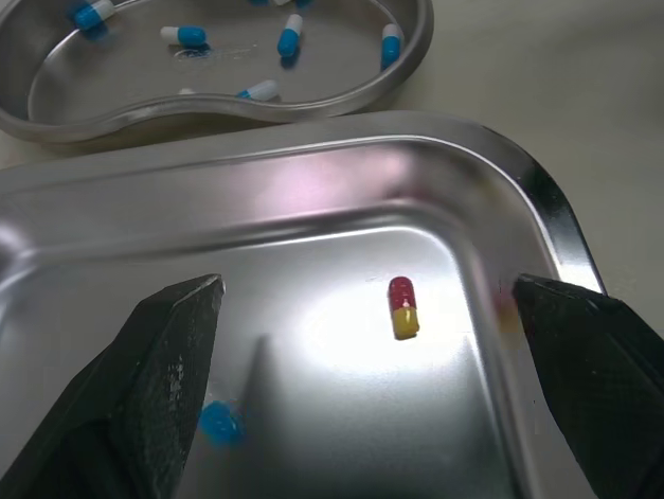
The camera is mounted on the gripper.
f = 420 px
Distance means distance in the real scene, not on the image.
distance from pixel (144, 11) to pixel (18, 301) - 149 millimeters
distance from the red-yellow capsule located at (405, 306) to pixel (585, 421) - 61 millimeters
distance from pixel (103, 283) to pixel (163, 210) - 33 millimeters
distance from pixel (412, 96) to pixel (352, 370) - 107 millimeters
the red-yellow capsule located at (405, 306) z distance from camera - 128 millimeters
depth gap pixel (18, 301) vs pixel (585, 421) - 71 millimeters
